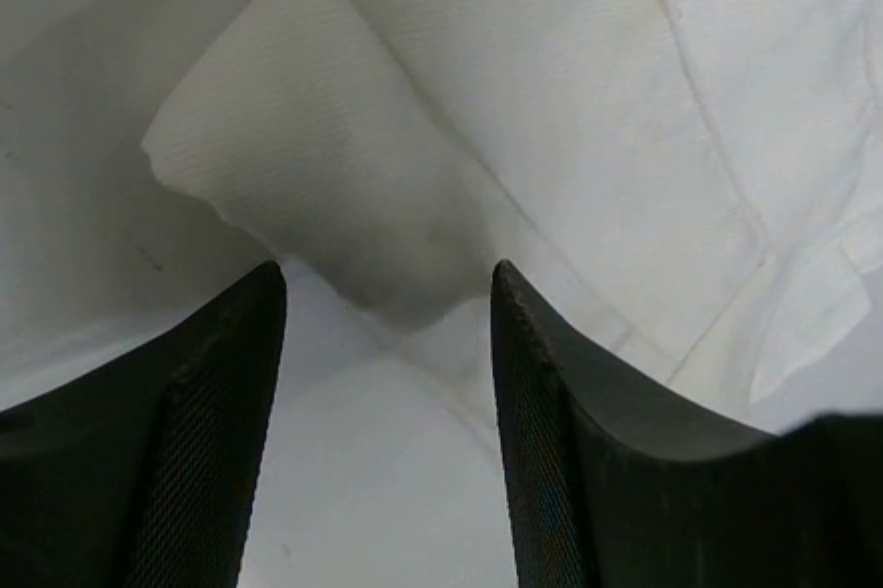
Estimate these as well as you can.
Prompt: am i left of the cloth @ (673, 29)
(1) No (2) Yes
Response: 2

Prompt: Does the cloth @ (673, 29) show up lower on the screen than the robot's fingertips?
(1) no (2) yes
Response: 1

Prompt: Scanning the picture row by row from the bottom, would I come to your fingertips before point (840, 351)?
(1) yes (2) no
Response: 2

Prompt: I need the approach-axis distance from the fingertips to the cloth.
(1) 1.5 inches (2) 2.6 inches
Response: 1

